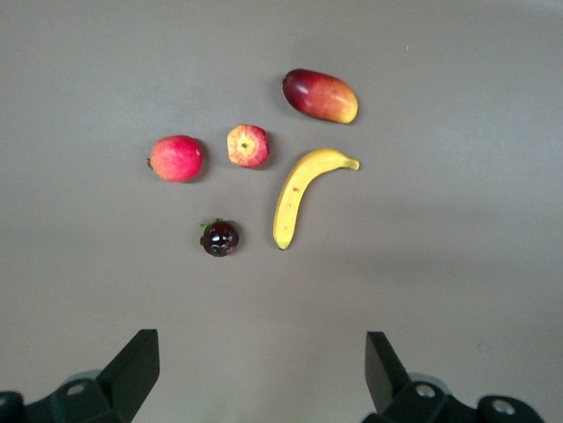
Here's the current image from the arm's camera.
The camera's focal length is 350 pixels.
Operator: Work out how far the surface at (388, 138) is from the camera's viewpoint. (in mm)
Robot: 581
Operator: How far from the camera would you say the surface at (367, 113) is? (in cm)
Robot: 57.6
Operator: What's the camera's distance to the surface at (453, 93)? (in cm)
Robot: 56.5
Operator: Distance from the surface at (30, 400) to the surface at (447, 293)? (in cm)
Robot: 82.2
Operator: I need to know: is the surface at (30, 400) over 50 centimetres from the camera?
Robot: Yes
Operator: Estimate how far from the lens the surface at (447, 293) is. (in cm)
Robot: 61.9
